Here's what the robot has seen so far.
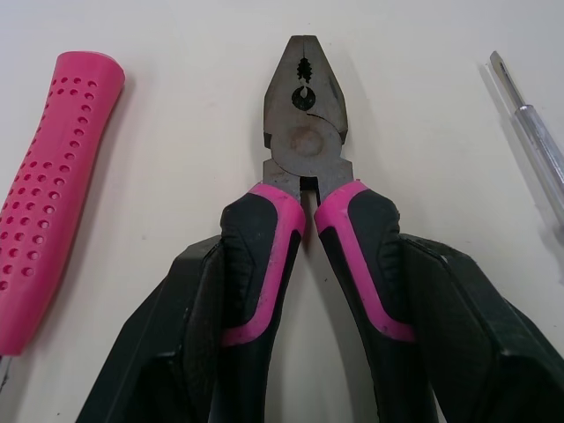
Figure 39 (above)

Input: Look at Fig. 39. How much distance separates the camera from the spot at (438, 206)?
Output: The depth is 104 millimetres.
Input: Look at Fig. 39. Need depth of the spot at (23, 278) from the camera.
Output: About 94 millimetres from the camera.
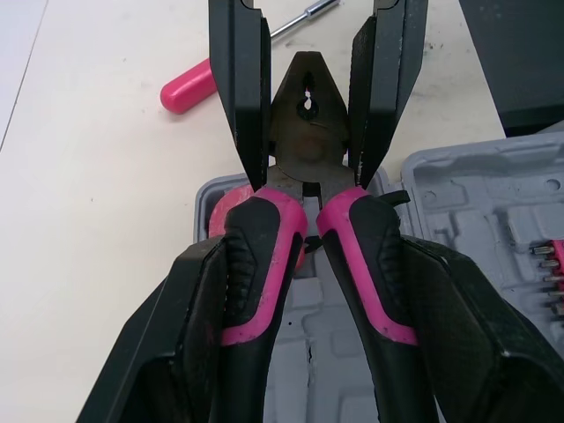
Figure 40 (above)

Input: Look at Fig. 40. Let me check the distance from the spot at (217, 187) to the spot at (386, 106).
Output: 147 millimetres or so.
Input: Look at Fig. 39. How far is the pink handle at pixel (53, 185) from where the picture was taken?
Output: It's roughly 105 millimetres from the lens.
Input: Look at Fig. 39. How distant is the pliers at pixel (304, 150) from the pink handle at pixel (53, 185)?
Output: Estimated: 78 millimetres.
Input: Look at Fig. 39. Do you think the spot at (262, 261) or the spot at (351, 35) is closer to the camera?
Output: The spot at (262, 261) is nearer.
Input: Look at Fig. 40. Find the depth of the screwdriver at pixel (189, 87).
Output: About 261 millimetres from the camera.
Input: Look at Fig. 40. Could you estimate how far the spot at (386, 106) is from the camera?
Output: Roughly 93 millimetres.
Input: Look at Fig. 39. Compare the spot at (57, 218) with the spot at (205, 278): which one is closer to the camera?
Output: The spot at (205, 278), I think.
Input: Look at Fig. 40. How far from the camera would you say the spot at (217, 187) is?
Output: That's 222 millimetres.
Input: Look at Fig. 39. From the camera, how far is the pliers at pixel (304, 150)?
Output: It's 111 millimetres away.
